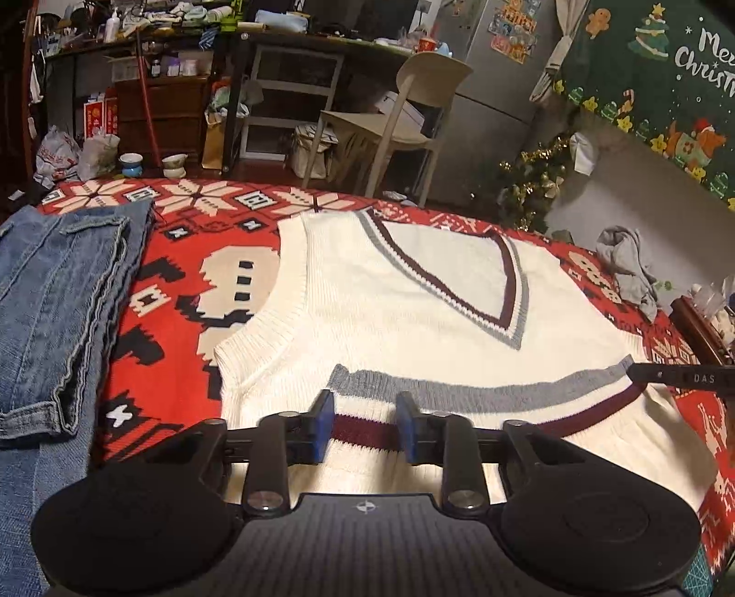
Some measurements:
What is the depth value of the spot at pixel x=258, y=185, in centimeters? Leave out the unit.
35.3
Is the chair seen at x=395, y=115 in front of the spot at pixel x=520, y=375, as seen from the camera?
nope
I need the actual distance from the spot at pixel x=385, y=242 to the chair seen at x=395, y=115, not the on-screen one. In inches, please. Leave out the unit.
31.4
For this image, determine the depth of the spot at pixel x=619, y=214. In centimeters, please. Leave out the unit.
111.4
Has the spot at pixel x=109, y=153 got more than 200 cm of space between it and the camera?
nope
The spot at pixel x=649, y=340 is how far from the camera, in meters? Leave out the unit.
0.362
